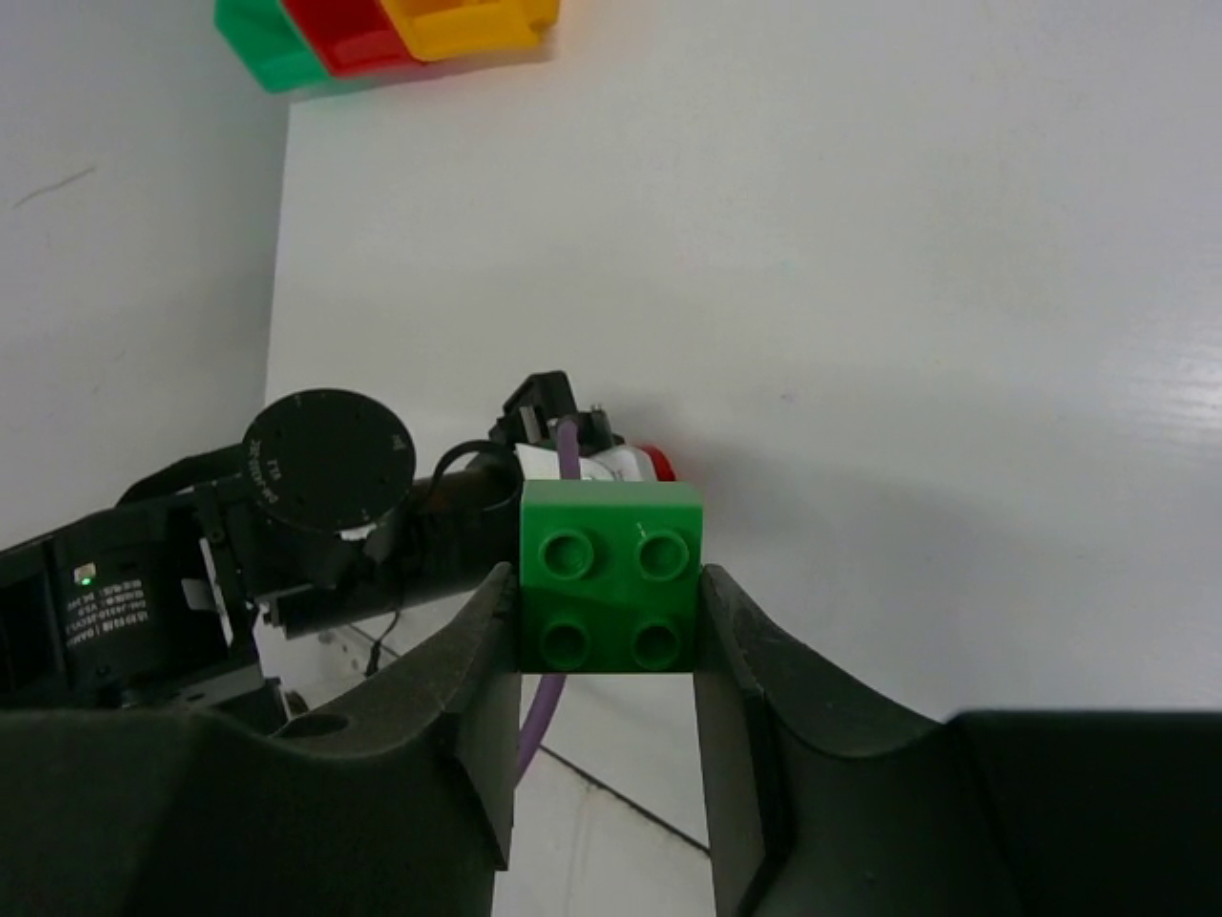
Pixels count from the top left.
- What's the distance from my viewpoint to the green four-stud lego at (611, 574)? Measure in cm.
- roughly 13.0cm
- The green four-stud lego at (611, 574) width? Measure in cm.
- roughly 3.1cm
